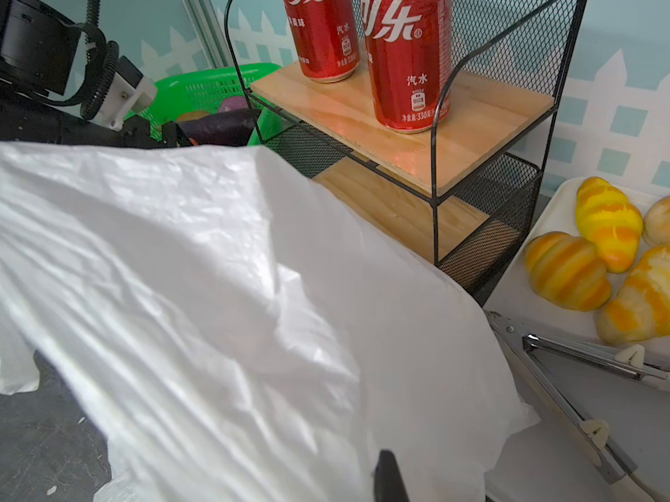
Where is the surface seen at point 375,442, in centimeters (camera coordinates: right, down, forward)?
(1.0, 4.3, 9.0)

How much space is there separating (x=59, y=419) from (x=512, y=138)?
504 mm

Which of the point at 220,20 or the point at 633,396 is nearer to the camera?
the point at 633,396

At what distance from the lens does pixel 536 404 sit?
306 mm

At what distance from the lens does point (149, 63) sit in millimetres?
727

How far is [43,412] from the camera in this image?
428 mm

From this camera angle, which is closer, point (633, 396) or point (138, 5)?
point (633, 396)

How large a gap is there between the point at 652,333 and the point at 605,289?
51 millimetres

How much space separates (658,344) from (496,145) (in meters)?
0.23

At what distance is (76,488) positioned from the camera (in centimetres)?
36.6

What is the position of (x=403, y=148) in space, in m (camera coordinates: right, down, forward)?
(0.057, -0.078, 0.307)

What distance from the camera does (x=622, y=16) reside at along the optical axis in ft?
1.15

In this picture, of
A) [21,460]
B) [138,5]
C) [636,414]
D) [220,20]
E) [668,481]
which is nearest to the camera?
[668,481]

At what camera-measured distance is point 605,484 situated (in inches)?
10.20

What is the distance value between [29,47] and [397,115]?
0.30 m

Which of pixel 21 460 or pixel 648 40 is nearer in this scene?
pixel 648 40

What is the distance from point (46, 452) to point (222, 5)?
2.251 ft

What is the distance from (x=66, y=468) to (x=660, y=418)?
0.52 meters

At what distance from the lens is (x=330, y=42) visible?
1.249ft

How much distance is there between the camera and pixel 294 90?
41.6 centimetres

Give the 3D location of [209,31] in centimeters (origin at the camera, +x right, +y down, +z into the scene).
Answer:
(-23.1, -38.9, 76.5)

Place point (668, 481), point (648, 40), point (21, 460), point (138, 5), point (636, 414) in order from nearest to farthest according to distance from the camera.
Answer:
point (668, 481)
point (636, 414)
point (648, 40)
point (21, 460)
point (138, 5)

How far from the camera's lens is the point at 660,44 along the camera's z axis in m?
0.34
